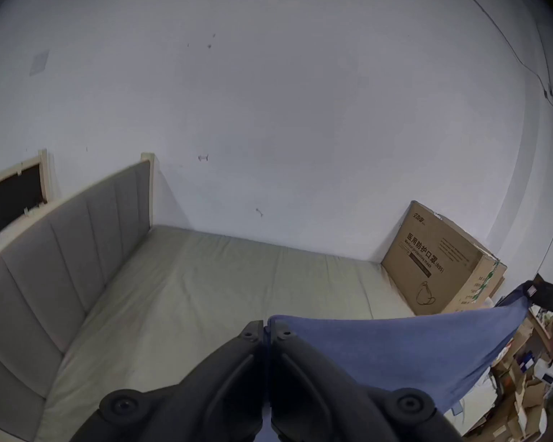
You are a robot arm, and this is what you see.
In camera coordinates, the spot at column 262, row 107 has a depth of 84.6 centimeters.
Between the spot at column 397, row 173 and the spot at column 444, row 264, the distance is 56.7 centimeters.
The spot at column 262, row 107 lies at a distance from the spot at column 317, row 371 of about 97.6 centimeters.
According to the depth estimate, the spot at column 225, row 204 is 103.2 centimeters from the camera.
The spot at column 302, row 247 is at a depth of 119.4 centimeters.
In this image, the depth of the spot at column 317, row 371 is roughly 6.0 centimeters.
